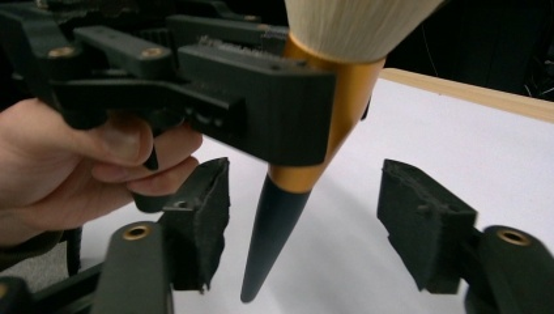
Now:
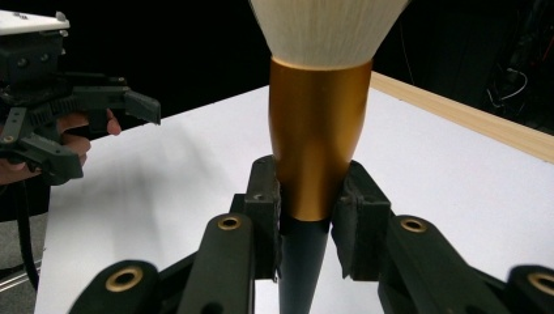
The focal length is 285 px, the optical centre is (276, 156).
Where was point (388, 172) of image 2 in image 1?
[441, 168]
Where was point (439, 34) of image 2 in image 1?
[465, 32]
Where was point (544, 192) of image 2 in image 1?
out of view
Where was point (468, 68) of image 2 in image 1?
[501, 64]
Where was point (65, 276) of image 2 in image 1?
hidden
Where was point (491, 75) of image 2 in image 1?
[528, 69]
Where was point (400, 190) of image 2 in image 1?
[459, 187]
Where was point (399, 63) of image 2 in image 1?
[423, 66]
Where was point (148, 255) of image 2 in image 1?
hidden
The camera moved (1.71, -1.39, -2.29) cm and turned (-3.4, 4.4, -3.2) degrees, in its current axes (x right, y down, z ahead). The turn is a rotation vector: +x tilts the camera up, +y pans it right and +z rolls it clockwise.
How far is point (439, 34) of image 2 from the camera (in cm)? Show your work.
Same point in image 1: (465, 32)
Lens distortion: small
Corrected for the turn = (465, 32) rotated by (3.4, -4.4, 3.2) degrees = (446, 28)
Disparity in x = 446 - 439 = 7 px, too small to triangulate
Depth by eye: about 120.5 cm
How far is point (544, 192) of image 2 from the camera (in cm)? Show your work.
Same point in image 1: out of view, so can't triangulate
Depth by eye: about 27.5 cm
